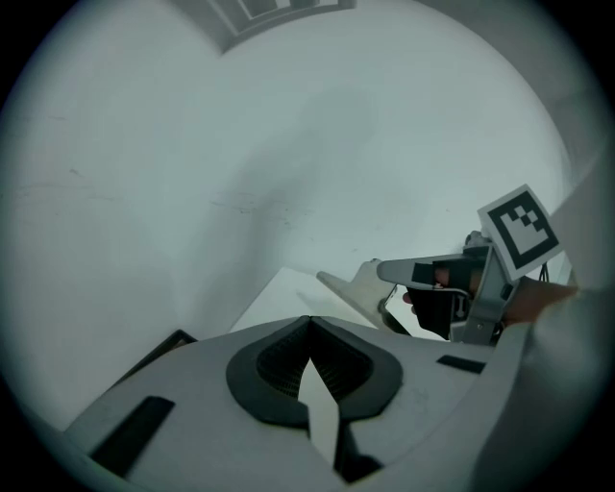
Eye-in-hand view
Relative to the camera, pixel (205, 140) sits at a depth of 0.38 m.
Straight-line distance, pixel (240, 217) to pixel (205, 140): 0.33 m.
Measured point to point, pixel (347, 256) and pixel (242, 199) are 0.36 m apart.
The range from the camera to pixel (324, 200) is 0.39 m.
